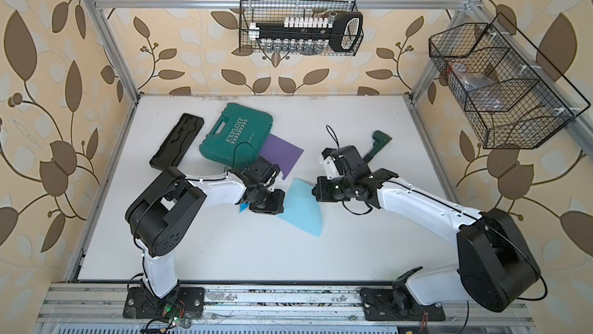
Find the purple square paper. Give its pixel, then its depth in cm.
(277, 151), 109.5 cm
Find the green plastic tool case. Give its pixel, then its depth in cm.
(237, 138), 102.9 cm
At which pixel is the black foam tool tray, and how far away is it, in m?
(172, 152), 1.037 m
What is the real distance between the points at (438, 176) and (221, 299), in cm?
79.9
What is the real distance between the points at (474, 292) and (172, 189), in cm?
52.0
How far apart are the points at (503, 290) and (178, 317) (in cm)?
66.7
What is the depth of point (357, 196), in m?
0.656
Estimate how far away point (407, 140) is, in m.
1.079
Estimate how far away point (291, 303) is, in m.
0.759
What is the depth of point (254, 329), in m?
0.713
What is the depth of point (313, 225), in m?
0.877
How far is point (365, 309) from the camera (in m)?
0.733
